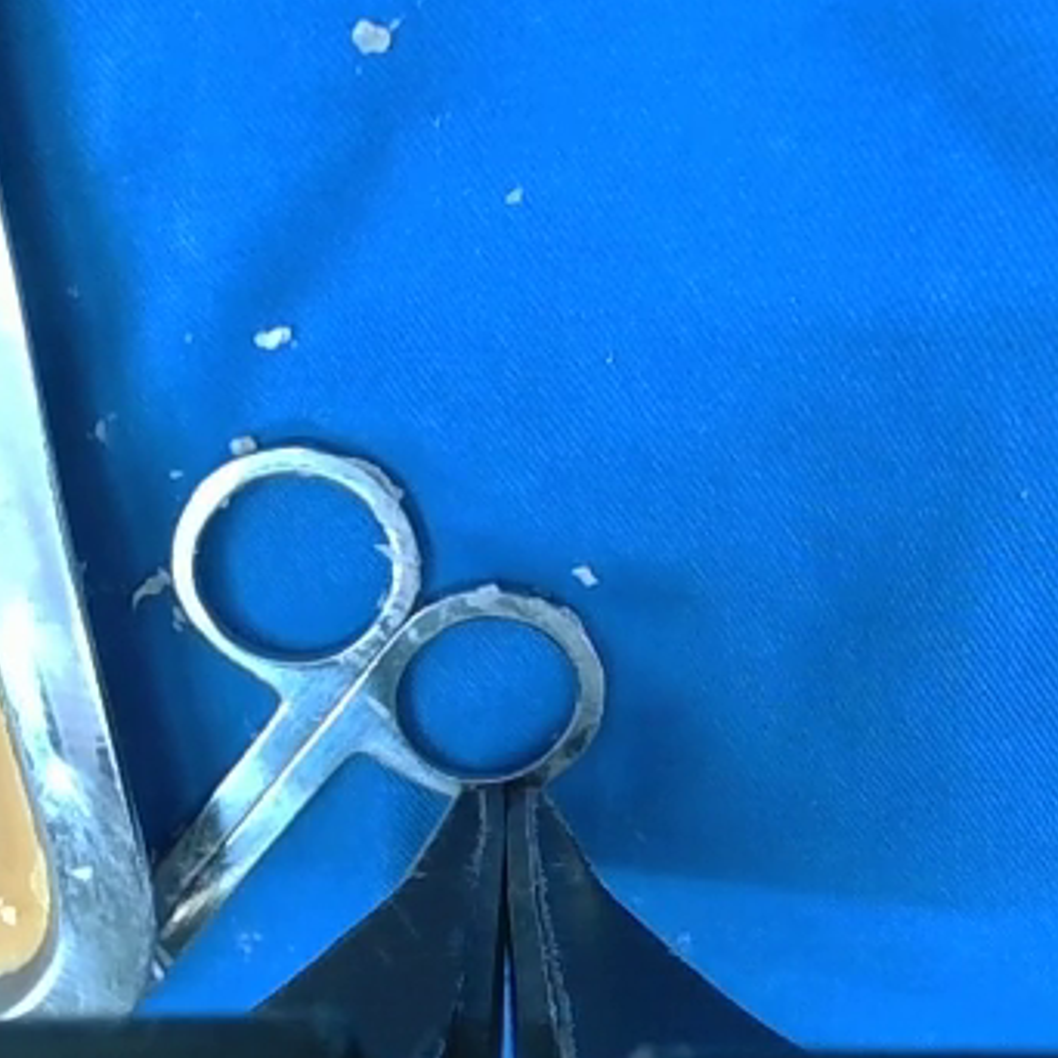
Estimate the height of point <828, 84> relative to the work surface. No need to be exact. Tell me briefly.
Point <828, 84> is 0 millimetres above the work surface.

